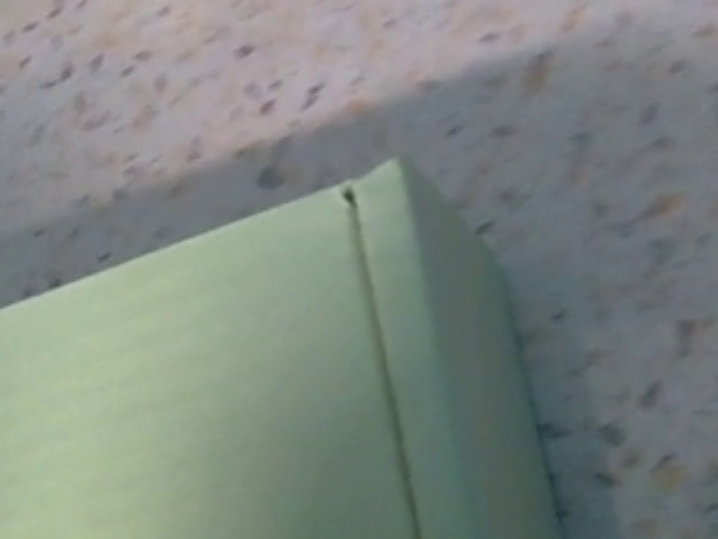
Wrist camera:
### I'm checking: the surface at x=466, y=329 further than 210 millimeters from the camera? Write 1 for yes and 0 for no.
0

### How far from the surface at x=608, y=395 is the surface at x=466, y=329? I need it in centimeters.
around 3.0 centimeters

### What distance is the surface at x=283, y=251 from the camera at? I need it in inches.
around 3.9 inches

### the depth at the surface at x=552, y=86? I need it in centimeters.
around 13.6 centimeters

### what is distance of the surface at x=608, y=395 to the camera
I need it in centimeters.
around 12.2 centimeters

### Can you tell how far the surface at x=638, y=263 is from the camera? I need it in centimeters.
around 12.5 centimeters

